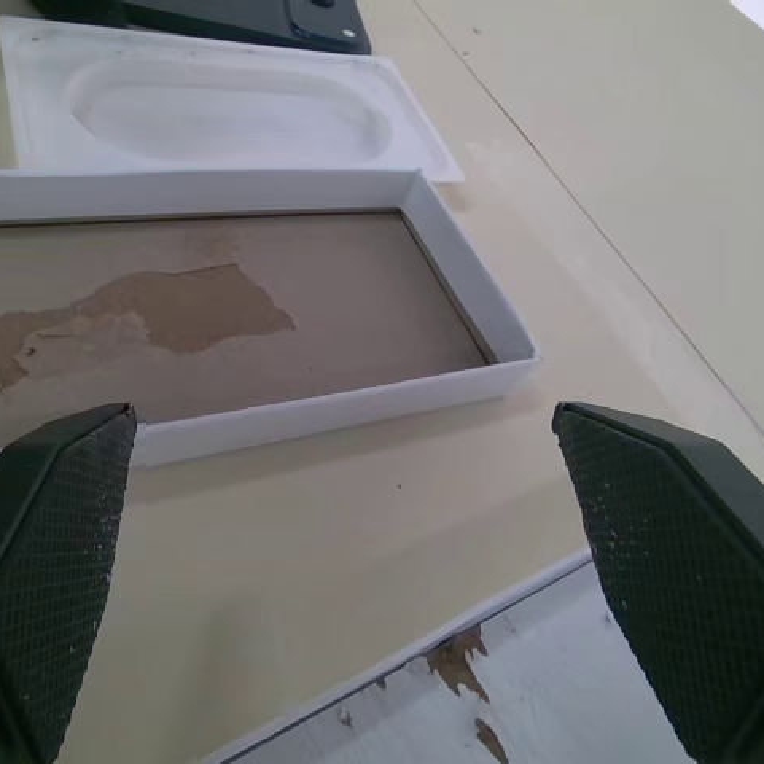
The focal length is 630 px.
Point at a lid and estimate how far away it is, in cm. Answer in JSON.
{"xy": [102, 99], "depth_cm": 24.9}
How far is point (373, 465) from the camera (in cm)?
18.4
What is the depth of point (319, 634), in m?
0.151
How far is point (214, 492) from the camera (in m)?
0.165
